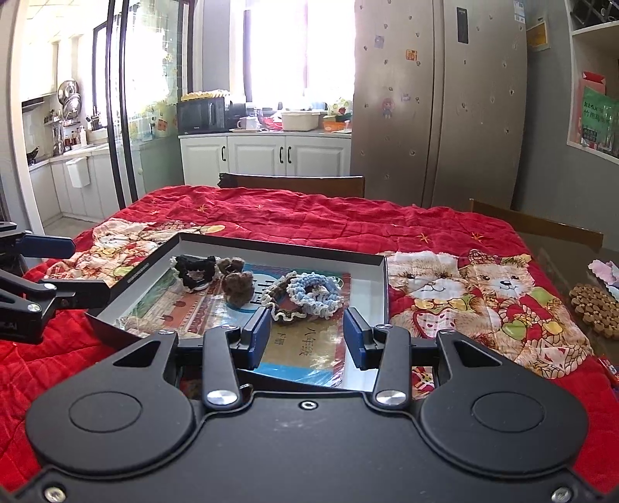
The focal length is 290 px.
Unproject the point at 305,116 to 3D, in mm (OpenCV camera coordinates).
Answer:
(-16, -865, 1826)

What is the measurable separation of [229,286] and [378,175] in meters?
1.244

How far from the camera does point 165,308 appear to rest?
0.317 meters

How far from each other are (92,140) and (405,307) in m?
3.905

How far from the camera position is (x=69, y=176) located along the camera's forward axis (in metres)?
2.309

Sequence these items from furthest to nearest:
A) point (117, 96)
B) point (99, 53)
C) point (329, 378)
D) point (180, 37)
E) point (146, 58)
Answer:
point (99, 53) > point (180, 37) > point (146, 58) > point (117, 96) > point (329, 378)

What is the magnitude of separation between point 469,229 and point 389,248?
0.666ft

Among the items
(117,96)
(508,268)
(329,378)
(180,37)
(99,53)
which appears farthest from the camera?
(99,53)

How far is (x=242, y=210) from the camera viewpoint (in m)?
0.598

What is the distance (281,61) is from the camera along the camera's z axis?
2.007 metres

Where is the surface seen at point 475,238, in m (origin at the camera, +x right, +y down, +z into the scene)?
(0.326, -0.010, 0.494)

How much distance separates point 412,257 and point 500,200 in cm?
121.7

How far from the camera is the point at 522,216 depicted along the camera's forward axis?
0.633 meters

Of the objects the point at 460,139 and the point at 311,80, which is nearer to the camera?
the point at 460,139

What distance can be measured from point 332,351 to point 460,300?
0.629 ft

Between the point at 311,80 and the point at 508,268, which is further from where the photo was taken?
the point at 311,80

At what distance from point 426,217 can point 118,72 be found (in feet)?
6.534

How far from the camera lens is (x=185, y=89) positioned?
2064 mm

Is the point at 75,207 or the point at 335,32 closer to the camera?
the point at 335,32

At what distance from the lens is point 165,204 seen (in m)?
0.645

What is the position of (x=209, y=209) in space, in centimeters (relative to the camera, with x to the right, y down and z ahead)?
(-21.8, -7.6, 60.7)

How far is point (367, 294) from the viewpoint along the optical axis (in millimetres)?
348

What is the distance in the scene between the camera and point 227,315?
0.315m
